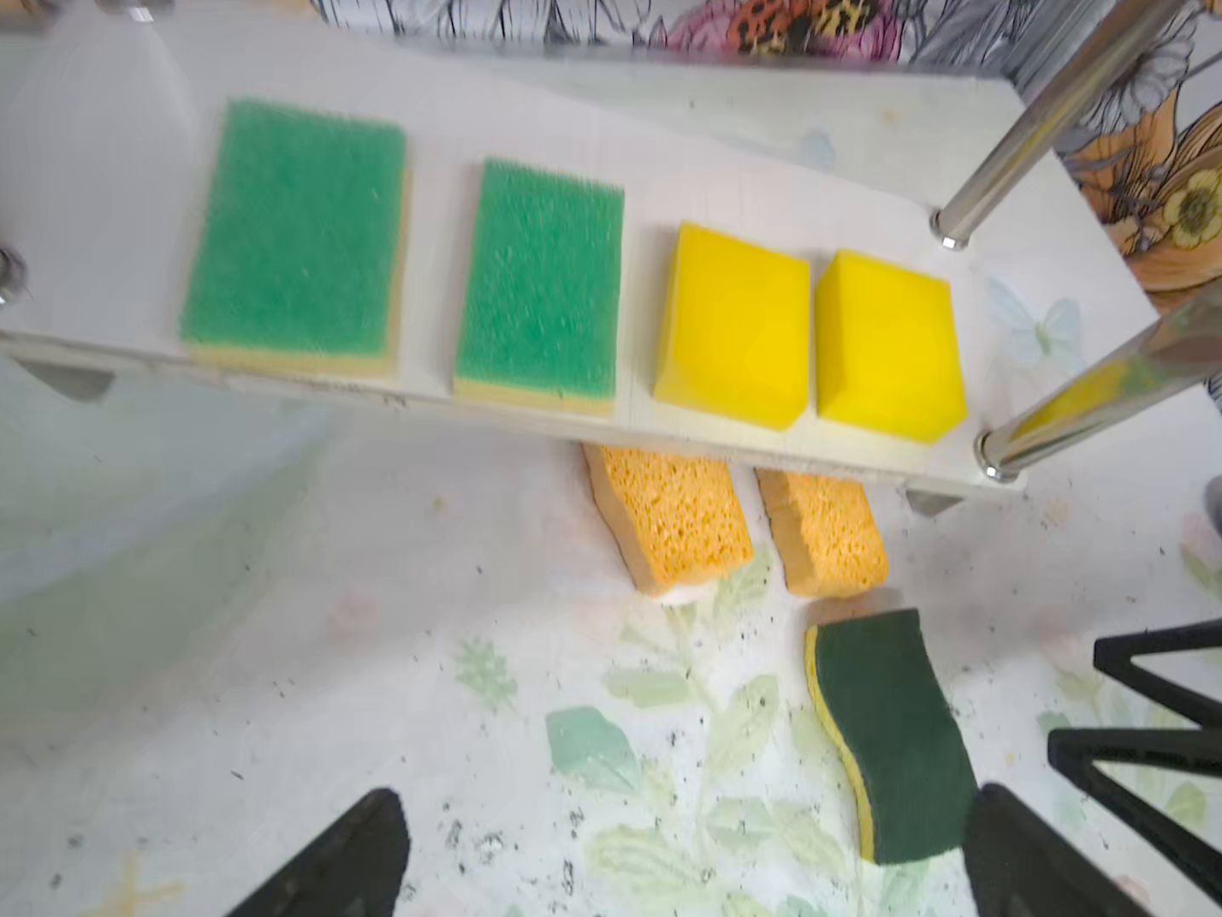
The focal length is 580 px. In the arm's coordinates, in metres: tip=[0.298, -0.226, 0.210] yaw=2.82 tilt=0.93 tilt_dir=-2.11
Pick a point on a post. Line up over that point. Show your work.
Post: pixel (1036, 124)
Spot straight below the gripper: (565, 802)
Error right in the picture ≈ 0.217 m
Error up in the picture ≈ 0.314 m
Picture right, in the arm's axes = (cos(yaw), sin(yaw)) = (cos(2.82), sin(2.82)) = (-0.949, 0.316)
Picture up, in the arm's axes = (-sin(yaw), cos(yaw)) = (-0.316, -0.949)
Move = error right * picture right + error up * picture up = 0.217 * (-0.949, 0.316) + 0.314 * (-0.316, -0.949) = (-0.305, -0.229) m
Goal = tip + move = (0.298, -0.226) + (-0.305, -0.229) = (-0.007, -0.455) m
Distance to move = sqrt((-0.305)^2 + (-0.229)^2) = 0.381 m
Lined up to begin with (within 0.02 m)? 0.381 >= 0.02, so no
